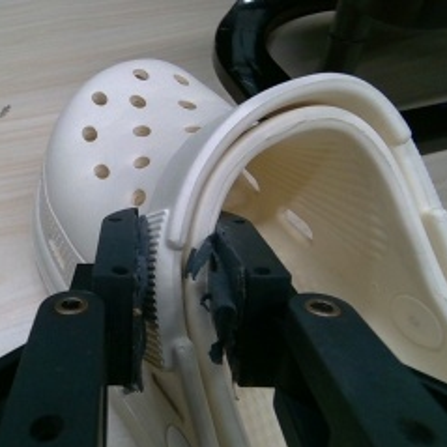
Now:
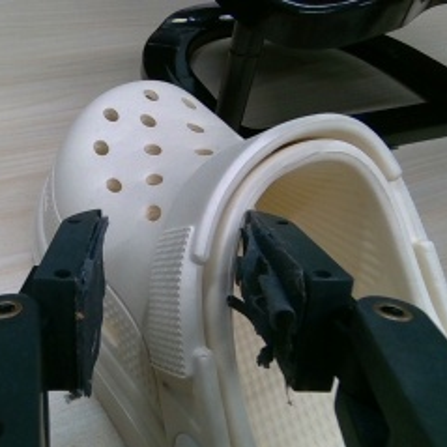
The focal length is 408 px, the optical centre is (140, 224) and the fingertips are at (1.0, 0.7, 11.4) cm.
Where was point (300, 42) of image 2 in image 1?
[404, 16]
